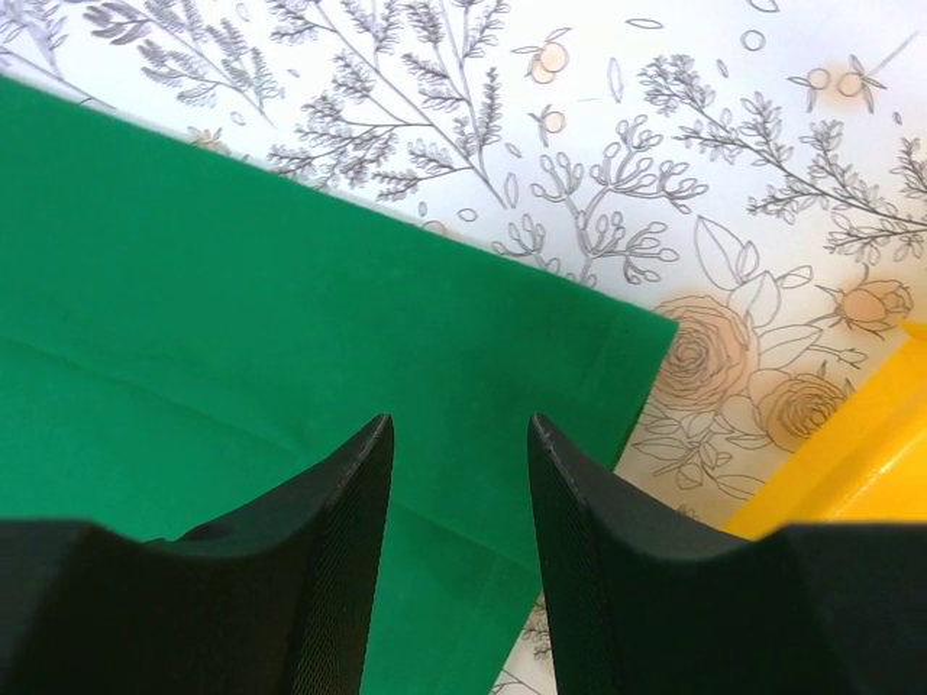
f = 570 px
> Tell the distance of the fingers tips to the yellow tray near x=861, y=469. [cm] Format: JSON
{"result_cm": 9.4}
